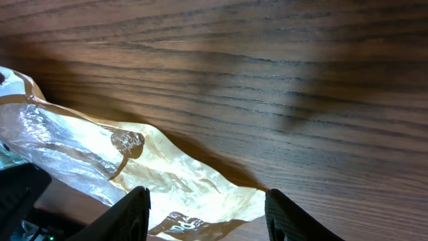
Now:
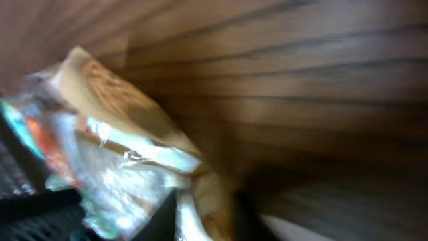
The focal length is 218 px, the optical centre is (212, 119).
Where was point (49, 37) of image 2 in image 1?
out of view
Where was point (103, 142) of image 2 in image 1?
out of view
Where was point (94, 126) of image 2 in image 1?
out of view
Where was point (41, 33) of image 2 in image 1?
out of view
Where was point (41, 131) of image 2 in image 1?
out of view
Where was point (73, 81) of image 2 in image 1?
out of view
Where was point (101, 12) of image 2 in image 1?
out of view
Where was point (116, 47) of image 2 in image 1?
out of view
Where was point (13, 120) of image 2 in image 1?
out of view
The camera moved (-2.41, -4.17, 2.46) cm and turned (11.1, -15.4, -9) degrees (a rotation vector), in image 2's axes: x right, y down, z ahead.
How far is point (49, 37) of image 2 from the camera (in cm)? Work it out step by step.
In image 1: out of view, so can't triangulate
Estimated depth ≈ 15.3 cm
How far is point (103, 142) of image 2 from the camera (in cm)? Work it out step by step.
In image 1: out of view, so can't triangulate
Estimated depth ≈ 11.0 cm
